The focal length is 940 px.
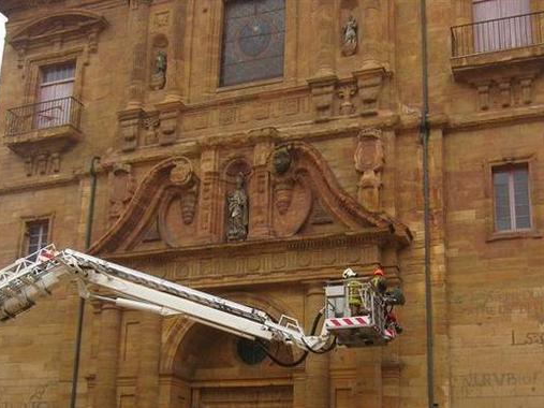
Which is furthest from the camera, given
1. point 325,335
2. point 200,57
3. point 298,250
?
point 200,57

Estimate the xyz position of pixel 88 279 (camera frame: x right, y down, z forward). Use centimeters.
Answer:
(-306, 126, 1575)

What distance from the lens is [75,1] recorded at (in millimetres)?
25692

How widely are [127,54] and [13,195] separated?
4704mm

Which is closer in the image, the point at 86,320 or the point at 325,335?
the point at 325,335

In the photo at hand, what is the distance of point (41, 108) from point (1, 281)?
33.0ft

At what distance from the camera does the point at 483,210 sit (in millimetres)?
18943

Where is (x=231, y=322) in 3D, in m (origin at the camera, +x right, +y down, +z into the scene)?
(-0.71, 2.05, 16.31)

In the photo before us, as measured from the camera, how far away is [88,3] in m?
25.6

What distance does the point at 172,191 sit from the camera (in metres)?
21.9

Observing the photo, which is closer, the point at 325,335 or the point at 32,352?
the point at 325,335

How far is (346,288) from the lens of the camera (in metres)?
15.6

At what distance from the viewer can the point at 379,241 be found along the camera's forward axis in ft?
61.8

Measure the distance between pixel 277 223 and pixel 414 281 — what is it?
3392 mm

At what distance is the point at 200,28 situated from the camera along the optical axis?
23535 mm

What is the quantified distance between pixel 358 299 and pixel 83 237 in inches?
375

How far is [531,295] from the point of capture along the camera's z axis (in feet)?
58.9

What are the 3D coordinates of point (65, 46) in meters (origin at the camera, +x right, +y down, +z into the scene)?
(-5.55, -4.23, 25.45)

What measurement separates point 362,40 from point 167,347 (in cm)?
805

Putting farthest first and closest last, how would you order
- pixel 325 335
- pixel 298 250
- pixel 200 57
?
pixel 200 57 → pixel 298 250 → pixel 325 335

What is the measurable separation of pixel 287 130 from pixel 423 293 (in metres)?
5.00

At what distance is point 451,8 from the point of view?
20.8 meters
